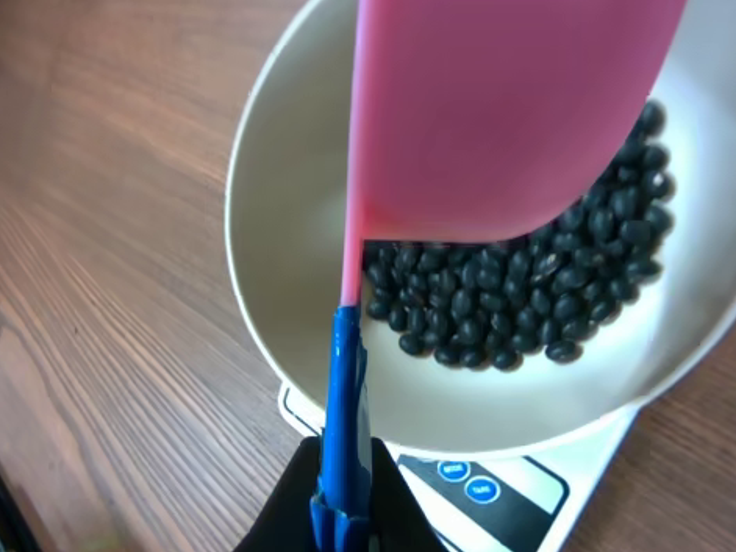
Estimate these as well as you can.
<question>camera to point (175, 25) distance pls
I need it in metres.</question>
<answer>Point (175, 25) sits about 0.398 m away.</answer>
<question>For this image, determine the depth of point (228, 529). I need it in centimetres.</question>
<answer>It's about 31.0 cm away.</answer>
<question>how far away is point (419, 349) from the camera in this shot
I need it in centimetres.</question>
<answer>It's 20.2 cm away.</answer>
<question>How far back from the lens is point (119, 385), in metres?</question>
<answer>The depth is 0.384 m.</answer>
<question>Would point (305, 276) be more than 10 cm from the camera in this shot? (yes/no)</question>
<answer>yes</answer>
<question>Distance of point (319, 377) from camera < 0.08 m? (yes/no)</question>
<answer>no</answer>
